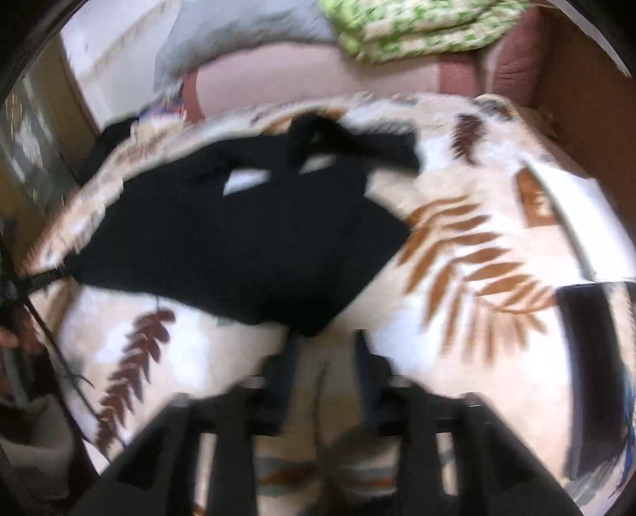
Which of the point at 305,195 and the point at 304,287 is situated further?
the point at 305,195

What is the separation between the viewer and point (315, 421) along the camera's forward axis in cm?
13.4

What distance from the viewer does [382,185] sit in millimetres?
231

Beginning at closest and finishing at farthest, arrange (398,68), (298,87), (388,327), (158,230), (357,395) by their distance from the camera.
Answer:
(357,395) → (388,327) → (158,230) → (398,68) → (298,87)

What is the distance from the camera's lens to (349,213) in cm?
20.4

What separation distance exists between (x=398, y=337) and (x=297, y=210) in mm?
136

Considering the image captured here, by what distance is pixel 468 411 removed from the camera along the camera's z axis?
0.208 feet

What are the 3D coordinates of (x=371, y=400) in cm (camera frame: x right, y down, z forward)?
(1.7, 4.4, 7.6)

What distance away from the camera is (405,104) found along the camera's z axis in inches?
13.96

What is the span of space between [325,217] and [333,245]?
0.030 meters

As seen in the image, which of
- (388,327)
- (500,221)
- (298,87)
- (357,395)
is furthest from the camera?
(298,87)

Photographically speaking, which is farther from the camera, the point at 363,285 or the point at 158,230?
the point at 158,230

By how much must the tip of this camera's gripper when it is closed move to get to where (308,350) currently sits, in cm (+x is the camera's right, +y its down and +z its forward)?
(-1.2, 1.6, 3.2)

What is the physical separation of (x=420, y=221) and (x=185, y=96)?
2.551 ft

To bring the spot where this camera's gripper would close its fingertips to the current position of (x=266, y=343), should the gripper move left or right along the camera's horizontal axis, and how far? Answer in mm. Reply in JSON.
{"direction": "left", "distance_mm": 43}

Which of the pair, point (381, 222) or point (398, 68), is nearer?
point (381, 222)

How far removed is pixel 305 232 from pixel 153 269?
16.5cm

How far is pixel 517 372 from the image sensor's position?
12.2cm

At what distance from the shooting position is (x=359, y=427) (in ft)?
0.417

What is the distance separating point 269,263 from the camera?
0.616 feet

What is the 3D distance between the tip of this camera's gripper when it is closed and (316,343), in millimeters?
37

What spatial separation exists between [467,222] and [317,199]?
0.141 meters

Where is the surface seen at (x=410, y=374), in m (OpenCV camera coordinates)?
(0.055, 0.065, 0.141)

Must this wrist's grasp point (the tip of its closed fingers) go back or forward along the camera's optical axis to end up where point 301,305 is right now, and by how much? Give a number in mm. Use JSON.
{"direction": "forward", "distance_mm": 43}

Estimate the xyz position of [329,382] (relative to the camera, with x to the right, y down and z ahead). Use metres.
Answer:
(0.004, 0.071, 0.147)

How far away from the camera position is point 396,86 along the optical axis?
411mm

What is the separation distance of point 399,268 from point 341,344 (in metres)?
0.073
